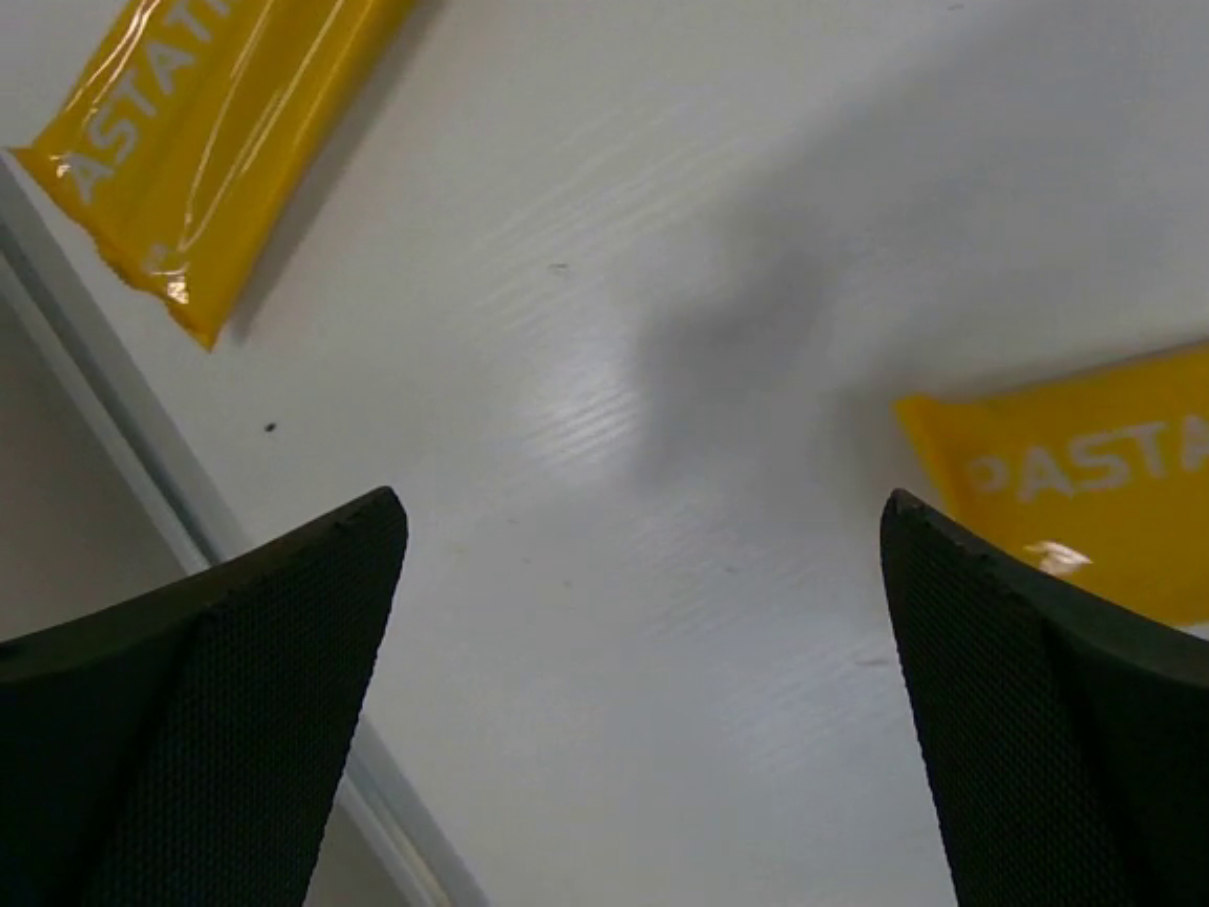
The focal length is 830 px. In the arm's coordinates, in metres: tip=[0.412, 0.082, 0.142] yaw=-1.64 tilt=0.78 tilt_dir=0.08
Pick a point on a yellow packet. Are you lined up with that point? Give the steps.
Yellow packet: at (183, 137)
Going straight down, the gripper lands at: (710, 421)
Gap right in the picture ~ -0.161 m
Gap up in the picture ~ 0.089 m
Picture right, in the arm's axes = (cos(yaw), sin(yaw)) = (cos(-1.64), sin(-1.64)) = (-0.069, -0.998)
Picture up, in the arm's axes = (-sin(yaw), cos(yaw)) = (0.998, -0.069)
Move = gap right * picture right + gap up * picture up = -0.161 * (-0.069, -0.998) + 0.089 * (0.998, -0.069) = (0.100, 0.155) m
Target = tip + move = (0.412, 0.082) + (0.100, 0.155) = (0.512, 0.237) m
Length of the move = sqrt(0.100**2 + 0.155**2) = 0.184 m
Lined up (within 0.02 m)? 0.184 >= 0.02, so no
